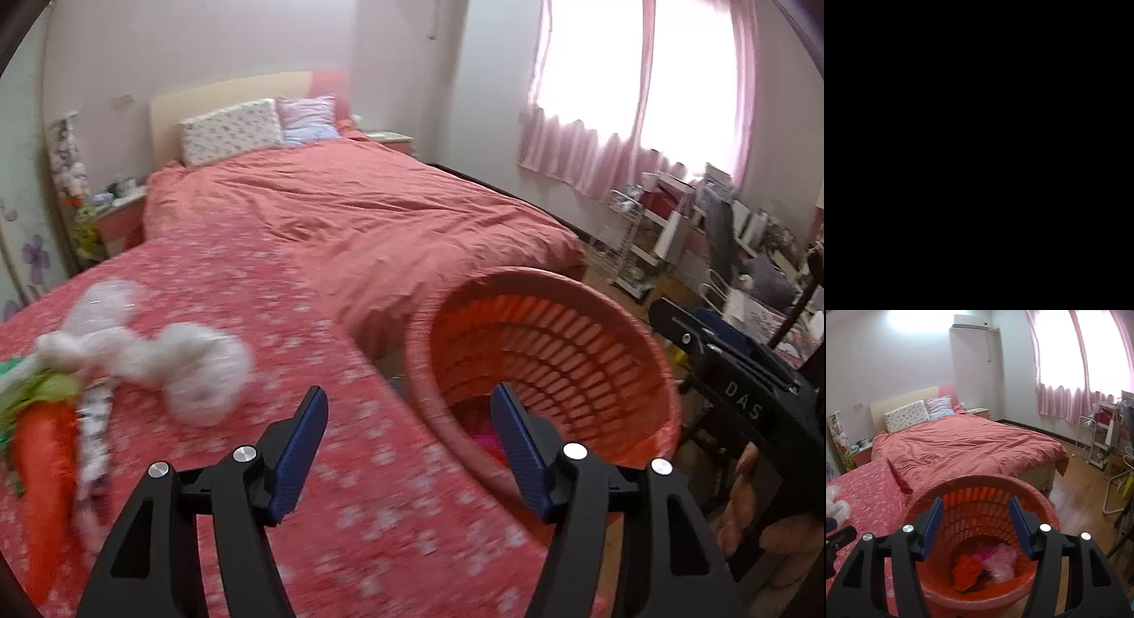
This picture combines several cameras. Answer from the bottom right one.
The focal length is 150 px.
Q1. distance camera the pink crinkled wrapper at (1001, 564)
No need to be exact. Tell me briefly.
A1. From the viewpoint of this photo, the pink crinkled wrapper at (1001, 564) is 29 centimetres away.

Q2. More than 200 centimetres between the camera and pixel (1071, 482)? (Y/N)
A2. N

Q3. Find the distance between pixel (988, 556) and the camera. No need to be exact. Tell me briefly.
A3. Measured from the camera, pixel (988, 556) is 34 centimetres away.

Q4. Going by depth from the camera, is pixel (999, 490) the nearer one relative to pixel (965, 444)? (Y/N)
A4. Y

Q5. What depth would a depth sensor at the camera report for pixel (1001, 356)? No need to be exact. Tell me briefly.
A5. Looking through the camera, pixel (1001, 356) is about 249 centimetres away.

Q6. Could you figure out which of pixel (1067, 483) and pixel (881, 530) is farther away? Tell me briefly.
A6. Of the pair pixel (1067, 483) and pixel (881, 530), the one farther out is pixel (1067, 483).

